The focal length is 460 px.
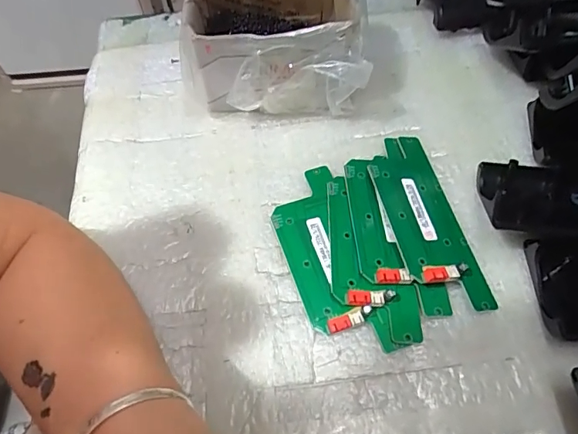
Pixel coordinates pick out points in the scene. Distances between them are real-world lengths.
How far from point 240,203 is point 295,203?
41 mm

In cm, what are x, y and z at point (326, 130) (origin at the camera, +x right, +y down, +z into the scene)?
(3.0, -6.9, 36.9)

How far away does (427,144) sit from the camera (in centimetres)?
35.8

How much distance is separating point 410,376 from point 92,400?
0.18 m

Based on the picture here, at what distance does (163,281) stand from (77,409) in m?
0.12

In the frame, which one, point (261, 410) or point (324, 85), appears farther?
point (324, 85)

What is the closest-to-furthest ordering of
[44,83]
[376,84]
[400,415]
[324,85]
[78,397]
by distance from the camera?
[78,397] → [400,415] → [324,85] → [376,84] → [44,83]

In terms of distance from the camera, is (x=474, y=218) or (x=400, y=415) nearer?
(x=400, y=415)

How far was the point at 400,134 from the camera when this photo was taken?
364 mm

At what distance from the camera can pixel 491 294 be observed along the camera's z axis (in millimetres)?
299

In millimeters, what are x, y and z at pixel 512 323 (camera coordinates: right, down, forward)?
(136, 65, 292)

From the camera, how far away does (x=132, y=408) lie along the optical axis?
0.20 meters

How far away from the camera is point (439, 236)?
31.4 centimetres

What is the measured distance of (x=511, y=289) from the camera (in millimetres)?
304

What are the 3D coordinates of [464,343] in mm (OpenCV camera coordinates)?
(105, 76, 287)

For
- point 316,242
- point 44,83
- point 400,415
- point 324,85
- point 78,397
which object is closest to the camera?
point 78,397

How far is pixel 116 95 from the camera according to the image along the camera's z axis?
394 mm

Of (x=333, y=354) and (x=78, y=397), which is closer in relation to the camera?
(x=78, y=397)

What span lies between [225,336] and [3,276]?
0.432 feet

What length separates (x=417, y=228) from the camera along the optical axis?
0.31 m

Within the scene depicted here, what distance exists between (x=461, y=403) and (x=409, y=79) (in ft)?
0.82

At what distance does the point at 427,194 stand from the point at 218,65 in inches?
7.07

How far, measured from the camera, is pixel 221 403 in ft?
0.90
